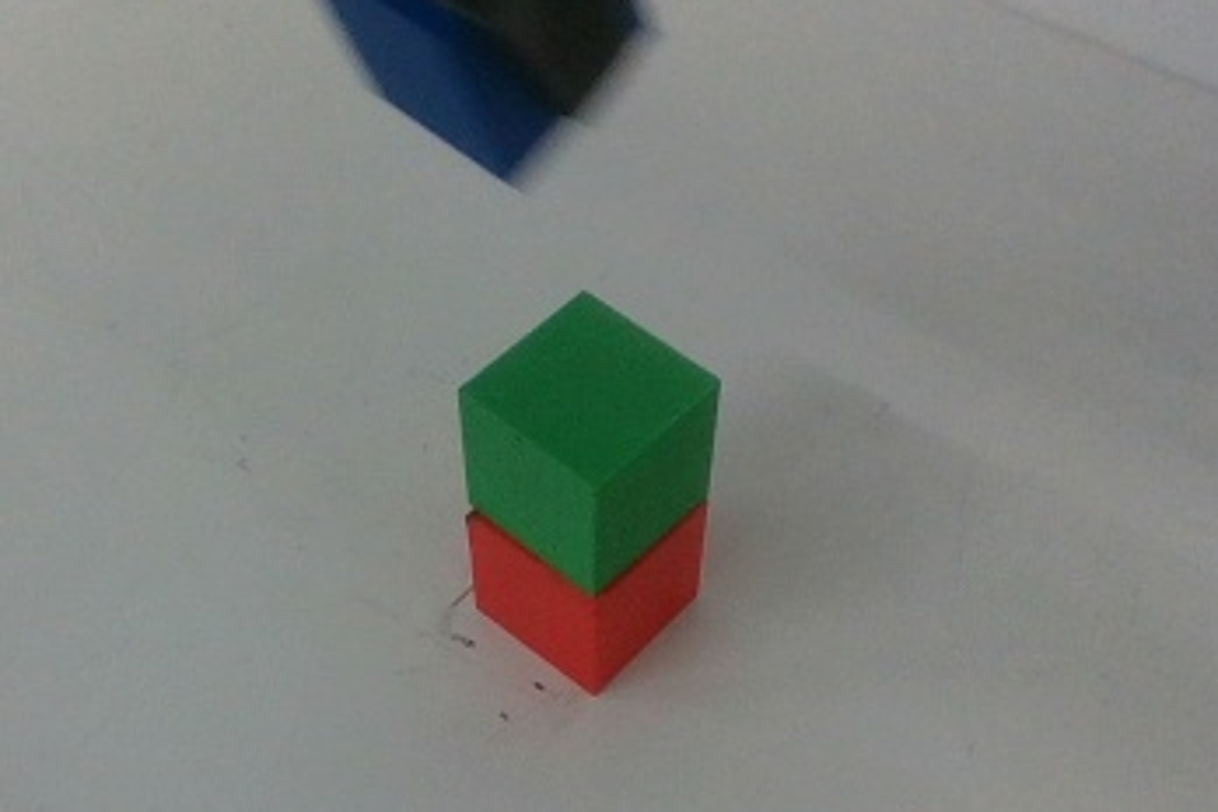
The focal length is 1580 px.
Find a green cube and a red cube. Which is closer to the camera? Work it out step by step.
Green cube: at (593, 407), depth ≈ 41.5 cm
Red cube: at (582, 631), depth ≈ 46.1 cm
Comparison: 41.5 < 46.1
Closer: green cube
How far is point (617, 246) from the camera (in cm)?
59.9
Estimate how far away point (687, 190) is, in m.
0.617
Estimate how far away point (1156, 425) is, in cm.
54.1
